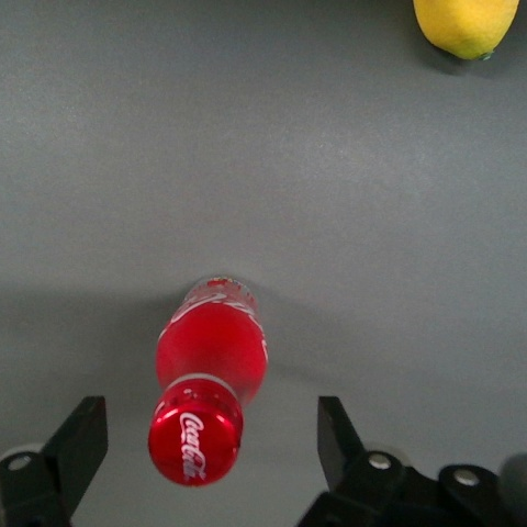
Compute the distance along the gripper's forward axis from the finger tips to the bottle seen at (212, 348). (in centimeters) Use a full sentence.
Along where the gripper points, the separation between its tips and the bottle seen at (212, 348) is 1.5 cm.
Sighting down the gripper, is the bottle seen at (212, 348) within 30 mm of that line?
yep
